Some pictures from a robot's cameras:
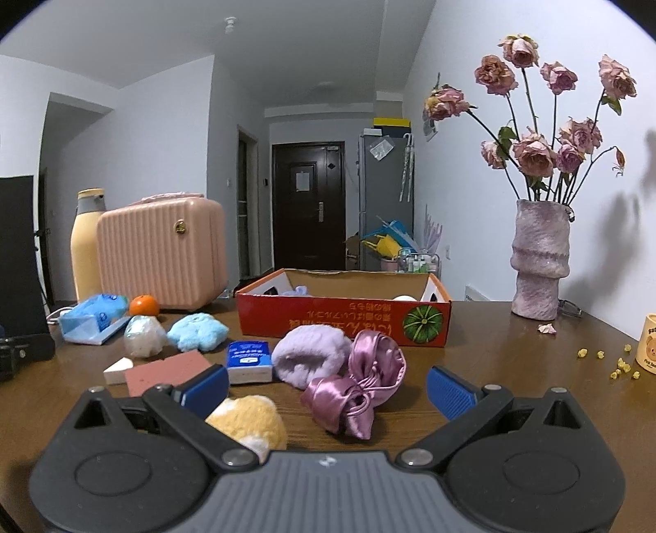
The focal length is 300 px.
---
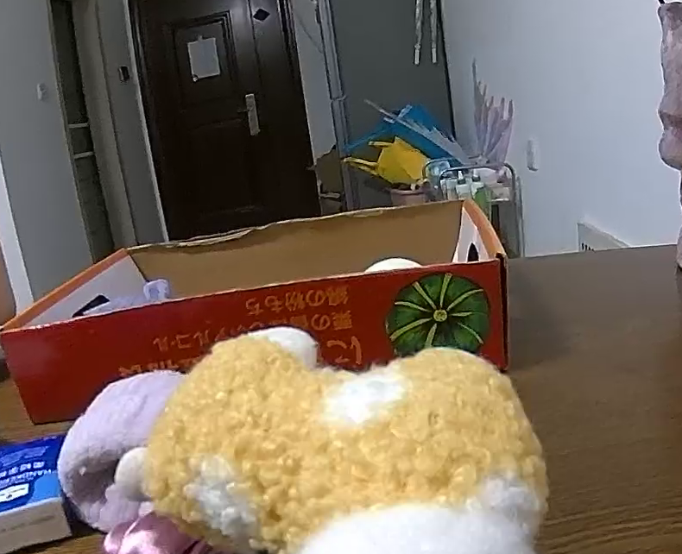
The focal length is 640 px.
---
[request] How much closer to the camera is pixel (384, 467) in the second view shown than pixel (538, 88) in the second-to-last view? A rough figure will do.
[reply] 51 centimeters
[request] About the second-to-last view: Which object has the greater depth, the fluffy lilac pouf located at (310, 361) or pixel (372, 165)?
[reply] Pixel (372, 165)
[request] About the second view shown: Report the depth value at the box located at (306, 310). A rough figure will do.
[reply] 36 centimeters
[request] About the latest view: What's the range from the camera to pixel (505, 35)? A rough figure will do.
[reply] 189 centimeters
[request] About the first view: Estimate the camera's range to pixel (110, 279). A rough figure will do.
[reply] 57 centimeters
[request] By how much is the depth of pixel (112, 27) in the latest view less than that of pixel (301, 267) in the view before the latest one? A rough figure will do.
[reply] 84 centimeters
